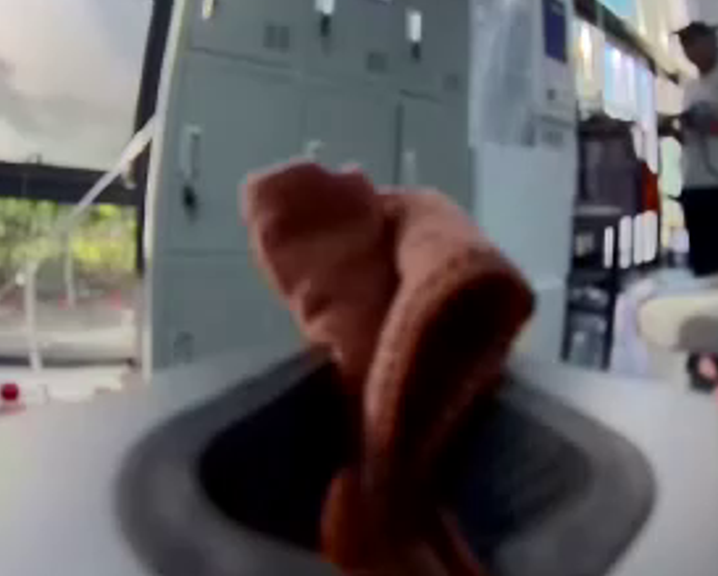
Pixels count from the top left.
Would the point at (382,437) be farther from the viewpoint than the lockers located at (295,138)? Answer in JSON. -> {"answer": false}
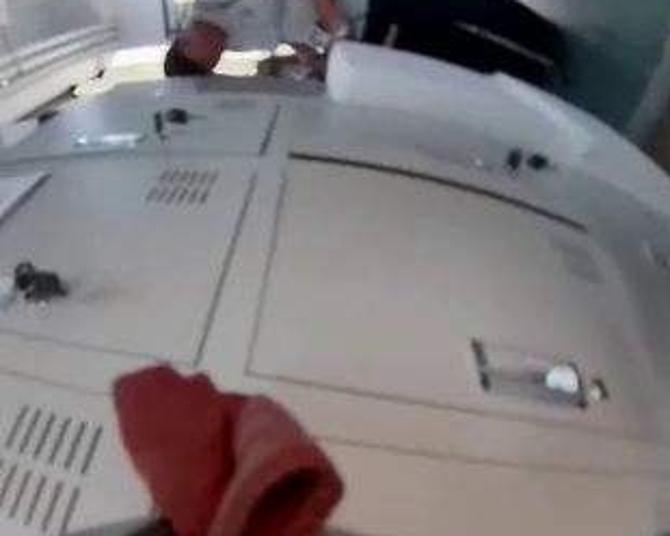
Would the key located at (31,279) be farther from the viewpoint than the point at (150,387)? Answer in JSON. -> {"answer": true}
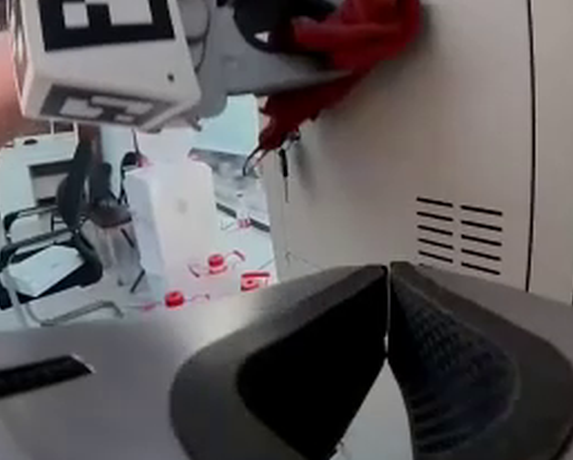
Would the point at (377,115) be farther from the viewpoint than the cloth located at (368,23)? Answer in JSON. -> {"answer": true}
